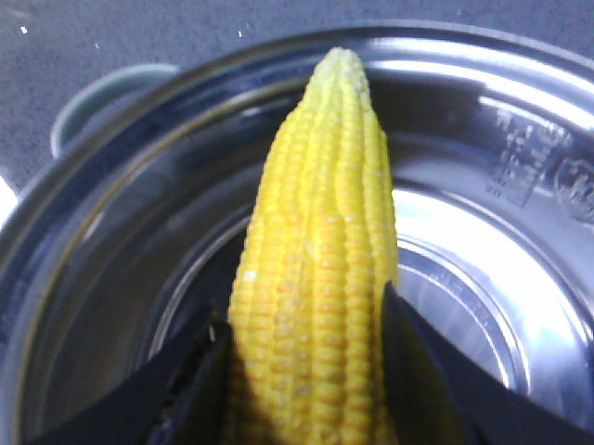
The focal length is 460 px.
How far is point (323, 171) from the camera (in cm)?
11.4
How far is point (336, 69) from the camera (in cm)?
13.7
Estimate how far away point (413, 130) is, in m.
0.191
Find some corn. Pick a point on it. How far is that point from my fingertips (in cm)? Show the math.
Where the fingertips would meet: pixel (305, 337), depth ≈ 11.7 cm
Corn: pixel (318, 263), depth ≈ 10.0 cm
Ahead = object depth − fingertip depth = 10.0 − 11.7 = -1.7 cm
Right of the fingertips ≈ 0.2 cm
Down from the fingertips ≈ -2.1 cm
Distance = √(ahead² + right² + down²) = √((-1.7)² + 0.2² + (-2.1)²) = 2.7 cm
